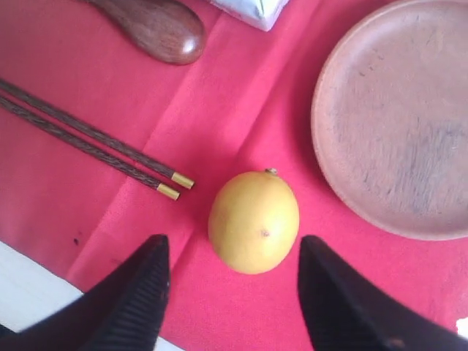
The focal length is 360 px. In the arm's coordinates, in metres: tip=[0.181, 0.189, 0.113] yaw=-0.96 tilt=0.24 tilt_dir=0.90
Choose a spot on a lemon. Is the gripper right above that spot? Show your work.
Lemon: pixel (254, 221)
Where the gripper would land: (242, 206)
Error right in the image ≈ 0.006 m
Error up in the image ≈ -0.008 m
Image right, in the arm's axes = (cos(yaw), sin(yaw)) = (cos(-0.96), sin(-0.96)) = (0.574, -0.819)
Image up, in the arm's axes = (-sin(yaw), cos(yaw)) = (0.819, 0.574)
Move = error right × image right + error up × image up = 0.006 × (0.574, -0.819) + (-0.008) × (0.819, 0.574) = (-0.003, -0.010) m
Goal = tip + move = (0.181, 0.189) + (-0.003, -0.010) = (0.178, 0.179) m
Length of the move = √((-0.003)² + (-0.010)²) = 0.010 m
Lined up (within 0.02 m)? 0.010 < 0.02, so yes
